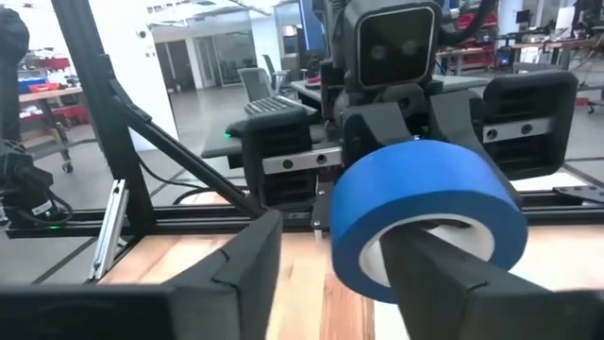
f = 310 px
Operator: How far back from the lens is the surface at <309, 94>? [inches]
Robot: I'd say 36 inches.
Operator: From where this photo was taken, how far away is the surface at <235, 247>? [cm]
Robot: The surface at <235, 247> sits about 8 centimetres away.
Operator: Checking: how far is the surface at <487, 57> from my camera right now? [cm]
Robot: That's 459 centimetres.
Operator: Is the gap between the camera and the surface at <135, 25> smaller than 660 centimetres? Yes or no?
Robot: yes
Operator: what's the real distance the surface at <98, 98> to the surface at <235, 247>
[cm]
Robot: 49 centimetres or so.
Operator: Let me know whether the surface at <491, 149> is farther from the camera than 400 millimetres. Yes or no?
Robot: no
